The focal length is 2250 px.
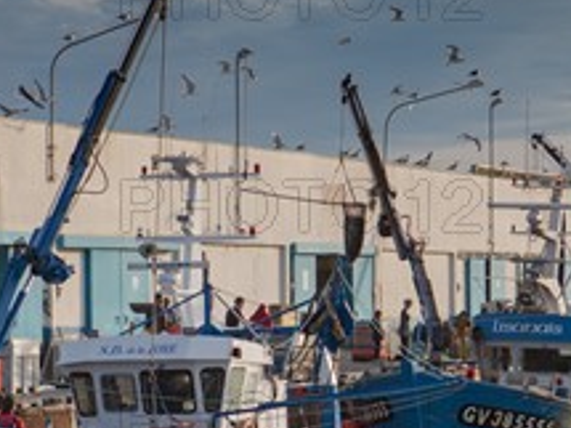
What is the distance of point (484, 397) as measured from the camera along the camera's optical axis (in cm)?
3654

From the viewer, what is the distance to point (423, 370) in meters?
35.8

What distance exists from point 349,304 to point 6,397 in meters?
5.75

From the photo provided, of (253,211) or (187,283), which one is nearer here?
(187,283)

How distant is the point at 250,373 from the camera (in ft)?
95.9

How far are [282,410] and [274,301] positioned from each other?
87.3ft

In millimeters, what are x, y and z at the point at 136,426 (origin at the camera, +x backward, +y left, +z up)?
(-28899, 1909, -2729)

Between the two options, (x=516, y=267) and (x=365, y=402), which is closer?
(x=365, y=402)

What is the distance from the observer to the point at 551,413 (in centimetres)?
3776

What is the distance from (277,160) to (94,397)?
29022 millimetres

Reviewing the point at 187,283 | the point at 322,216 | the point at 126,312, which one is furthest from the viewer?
the point at 322,216

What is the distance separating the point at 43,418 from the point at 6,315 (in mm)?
4072

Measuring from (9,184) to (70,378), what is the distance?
60.1 ft

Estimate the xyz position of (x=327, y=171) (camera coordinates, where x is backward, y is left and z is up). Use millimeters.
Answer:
(-60468, -1144, 1141)

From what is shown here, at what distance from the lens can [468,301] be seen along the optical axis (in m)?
66.7

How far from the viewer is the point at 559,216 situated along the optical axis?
4592cm

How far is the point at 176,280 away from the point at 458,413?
567 cm

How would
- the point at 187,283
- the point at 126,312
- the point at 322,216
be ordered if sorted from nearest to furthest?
1. the point at 187,283
2. the point at 126,312
3. the point at 322,216

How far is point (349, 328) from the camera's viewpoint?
1370 inches

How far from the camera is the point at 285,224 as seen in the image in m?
58.0

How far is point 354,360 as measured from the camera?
42546mm

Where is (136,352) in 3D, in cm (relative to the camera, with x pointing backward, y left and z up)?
(-2889, 191, -177)

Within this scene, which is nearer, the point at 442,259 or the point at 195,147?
the point at 195,147
